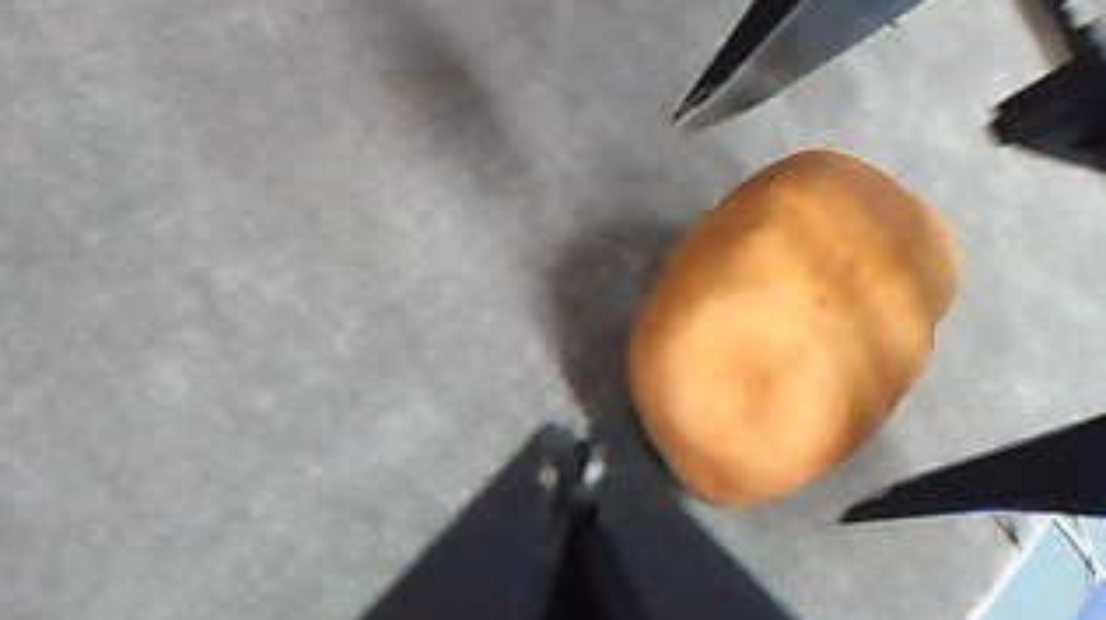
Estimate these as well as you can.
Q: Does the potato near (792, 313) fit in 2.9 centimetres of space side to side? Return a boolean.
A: False
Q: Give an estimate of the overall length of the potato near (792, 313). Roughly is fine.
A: 8 centimetres.
